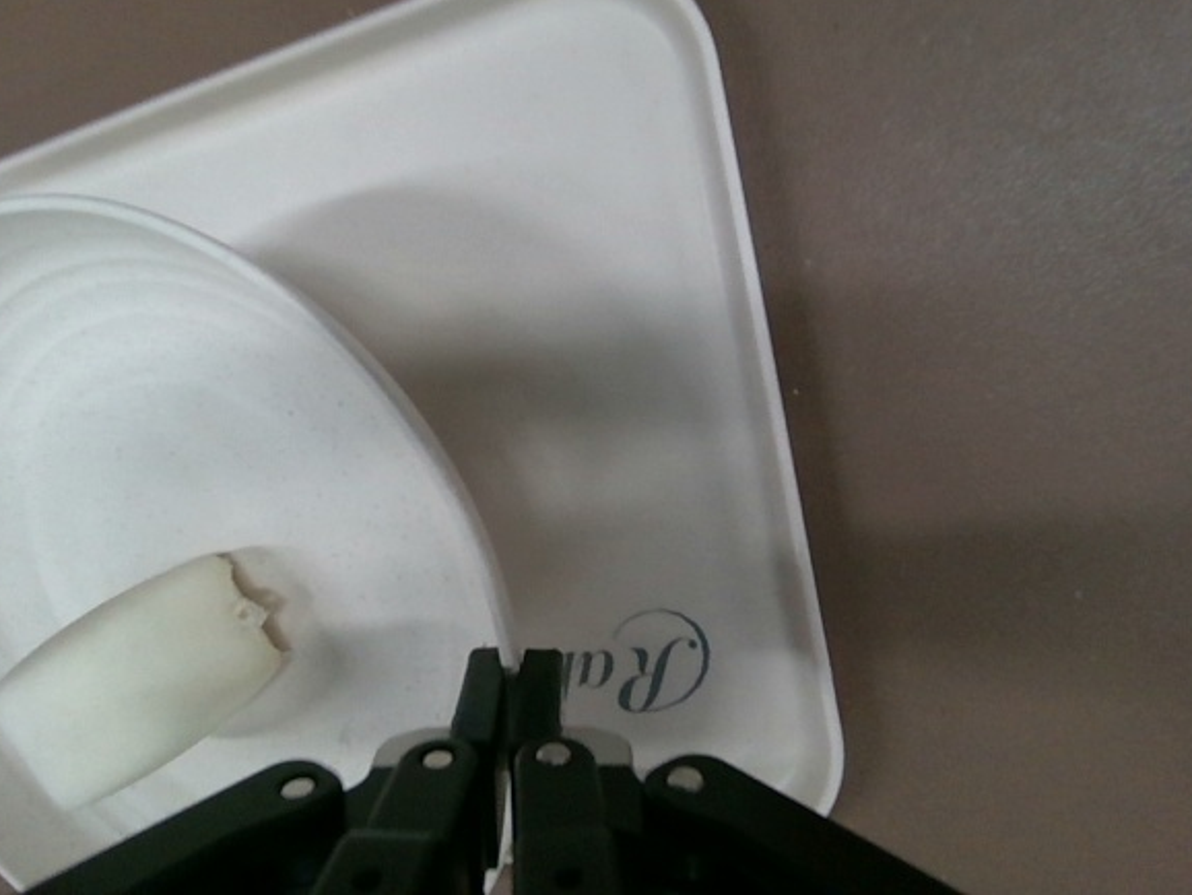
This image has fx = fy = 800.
Give your best guess for how wide the bun @ (141,681) is. For the bun @ (141,681), the width is 3.6 centimeters.
What's the depth to the tray @ (584,217)? From the viewpoint of this photo, the tray @ (584,217) is 19.3 centimeters away.
From the camera, how far is the bun @ (141,681)? The bun @ (141,681) appears at a camera distance of 16.9 centimeters.
Tell me the distance from the camera to the plate @ (110,401). Seen from the camera, the plate @ (110,401) lies at a depth of 18.3 centimeters.
